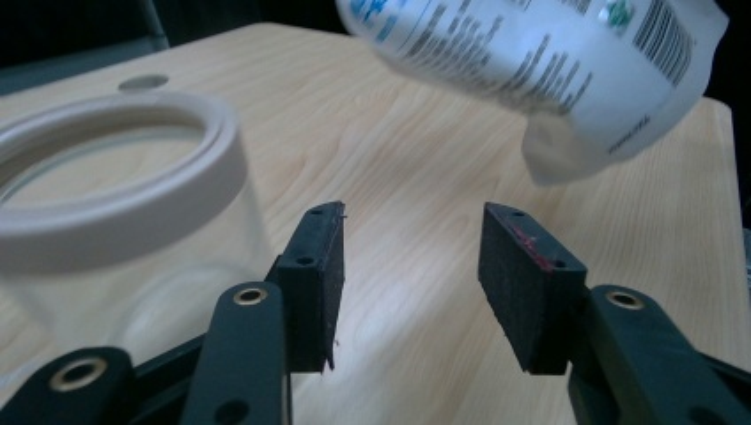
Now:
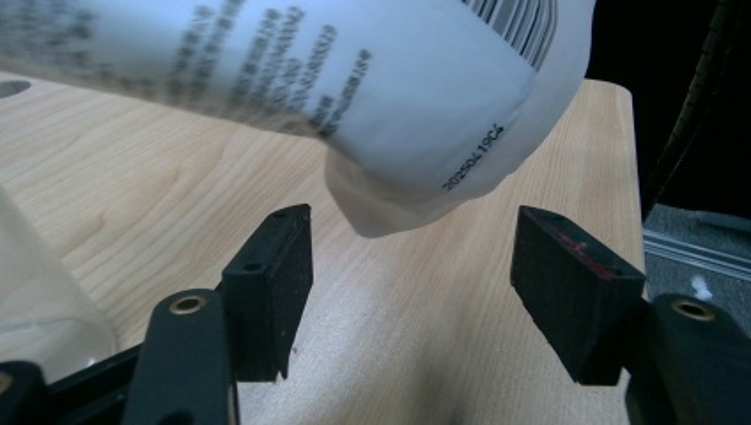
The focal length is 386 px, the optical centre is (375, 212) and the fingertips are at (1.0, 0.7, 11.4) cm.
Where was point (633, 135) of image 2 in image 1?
[732, 144]
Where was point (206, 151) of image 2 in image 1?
[324, 142]
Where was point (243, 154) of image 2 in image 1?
[357, 147]
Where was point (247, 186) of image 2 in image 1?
[365, 175]
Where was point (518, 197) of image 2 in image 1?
[619, 187]
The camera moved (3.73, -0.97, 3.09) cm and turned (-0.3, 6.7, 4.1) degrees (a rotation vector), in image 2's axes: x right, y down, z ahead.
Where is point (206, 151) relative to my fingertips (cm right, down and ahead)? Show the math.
Same point in image 1: (324, 142)
Lens distortion: small
Without the rotation = (324, 142) rotated by (0.3, -6.7, -4.1) degrees = (272, 144)
Shift in x = 272 − 206 = 66 px
Pixels from centre = 272 − 375 = -103 px
Depth = (focal length × move right − pixels from centre × move ahead) ÷ shift = (386 × 3.73 − (-103) × 3.09) ÷ 66 = (1439.78 − (-318.27)) ÷ 66 = 1758.05 ÷ 66 = 26.6 cm
Right of the camera = (x − centre x) × depth ÷ focal length = (206 − 375) × 26.6 ÷ 386 = -11.6 cm
Down from the camera = (y − centre y) × depth ÷ focal length = (151 − 212) × 26.6 ÷ 386 = -4.2 cm
Offset = (right, down, depth) − fingertips = (-11.6, -4.2, 26.6) − (1.0, 0.7, 11.4) = (-12.6, -4.9, 15.2) cm
Between the fingers? no
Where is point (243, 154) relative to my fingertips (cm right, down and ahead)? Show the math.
Same point in image 1: (357, 147)
Lens distortion: small
Without the rotation = (357, 147) rotated by (0.3, -6.7, -4.1) degrees = (307, 147)
Shift in x = 307 − 243 = 64 px
Pixels from centre = 307 − 375 = -68 px
Depth = (focal length × move right − pixels from centre × move ahead) ÷ shift = (386 × 3.73 − (-68) × 3.09) ÷ 64 = (1439.78 − (-210.12)) ÷ 64 = 1649.9 ÷ 64 = 25.8 cm
Right of the camera = (x − centre x) × depth ÷ focal length = (243 − 375) × 25.8 ÷ 386 = -8.8 cm
Down from the camera = (y − centre y) × depth ÷ focal length = (154 − 212) × 25.8 ÷ 386 = -3.9 cm
Offset = (right, down, depth) − fingertips = (-8.8, -3.9, 25.8) − (1.0, 0.7, 11.4) = (-9.8, -4.6, 14.4) cm
Between the fingers? no
